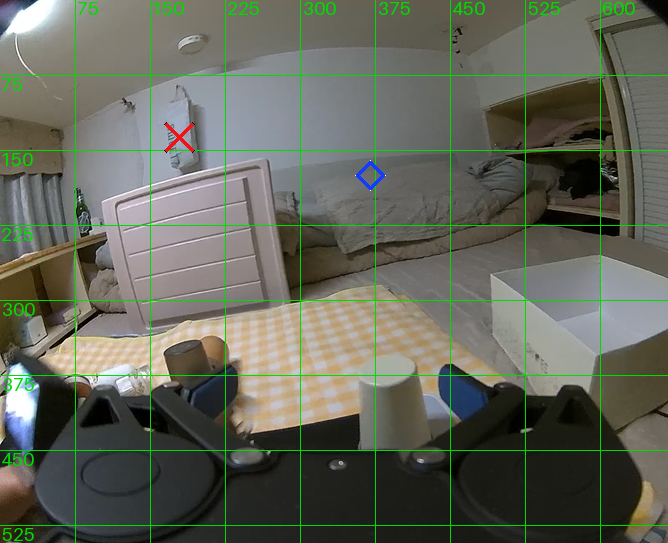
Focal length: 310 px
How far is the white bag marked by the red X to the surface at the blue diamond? 831mm
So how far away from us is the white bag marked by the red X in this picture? 1068mm
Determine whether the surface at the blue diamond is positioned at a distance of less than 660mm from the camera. no
